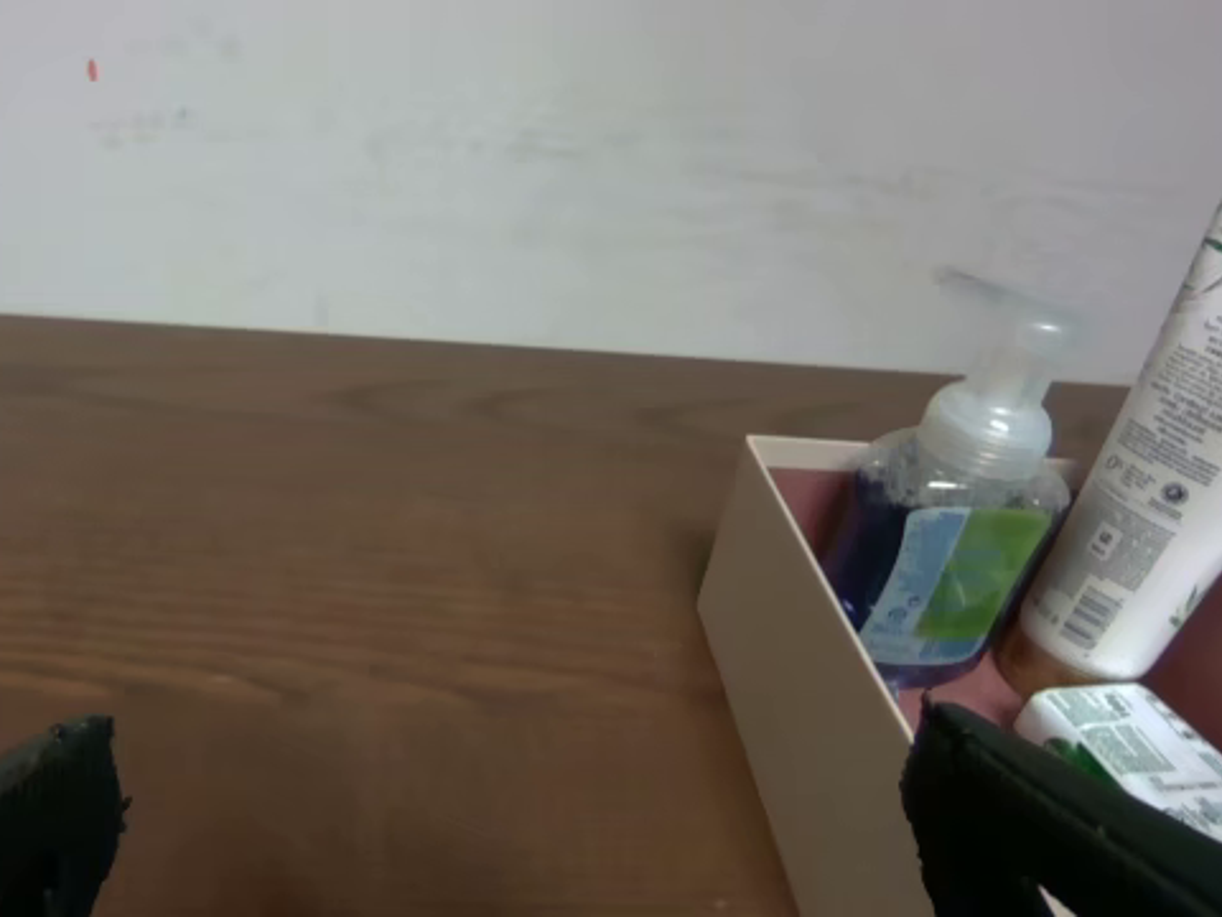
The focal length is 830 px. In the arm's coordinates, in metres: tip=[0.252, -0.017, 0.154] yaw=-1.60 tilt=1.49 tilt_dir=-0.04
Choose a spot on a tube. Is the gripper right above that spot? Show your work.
Tube: pixel (1200, 459)
Spot straight below the gripper: below the image
Gap right in the image ≈ 0.249 m
Gap up in the image ≈ 0.179 m
Image right, in the arm's axes = (cos(yaw), sin(yaw)) = (cos(-1.60), sin(-1.60)) = (-0.029, -1.000)
Image up, in the arm's axes = (-sin(yaw), cos(yaw)) = (1.000, -0.029)
Move = gap right * image right + gap up * image up = 0.249 * (-0.029, -1.000) + 0.179 * (1.000, -0.029) = (0.172, -0.254) m
Goal = tip + move = (0.252, -0.017) + (0.172, -0.254) = (0.424, -0.271) m
Length of the move = sqrt(0.172^2 + (-0.254)^2) = 0.307 m
Lined up (within 0.02 m)? 0.307 >= 0.02, so no
